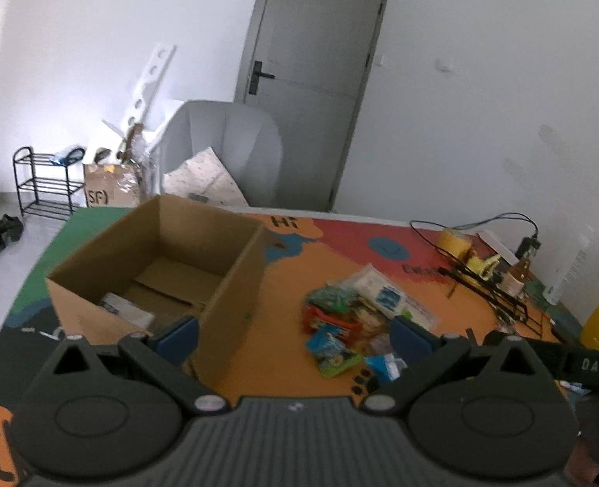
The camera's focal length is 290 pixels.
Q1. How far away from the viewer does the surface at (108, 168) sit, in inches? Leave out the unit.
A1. 55.9

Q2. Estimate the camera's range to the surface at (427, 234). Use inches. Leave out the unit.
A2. 27.6

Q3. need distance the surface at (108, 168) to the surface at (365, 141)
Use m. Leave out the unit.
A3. 1.656

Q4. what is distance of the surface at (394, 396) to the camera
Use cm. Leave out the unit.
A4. 6.2

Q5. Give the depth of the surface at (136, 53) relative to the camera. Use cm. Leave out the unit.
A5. 133.3

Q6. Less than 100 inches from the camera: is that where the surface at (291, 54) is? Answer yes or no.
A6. yes

